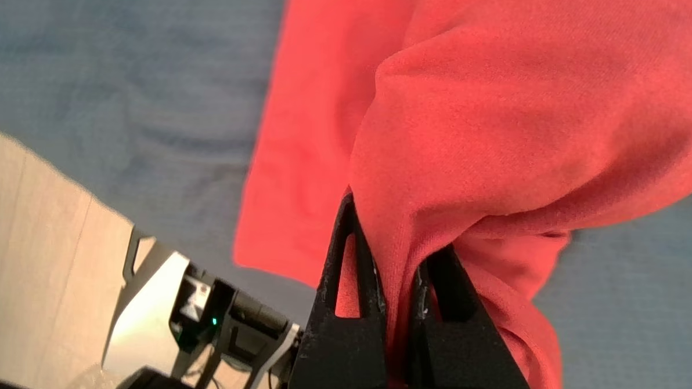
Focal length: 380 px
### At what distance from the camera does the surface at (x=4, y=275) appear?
The surface at (x=4, y=275) sits 1178 millimeters from the camera.

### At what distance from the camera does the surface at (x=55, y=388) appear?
The surface at (x=55, y=388) sits 1294 millimeters from the camera.

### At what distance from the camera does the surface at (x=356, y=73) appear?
The surface at (x=356, y=73) sits 170 millimeters from the camera.

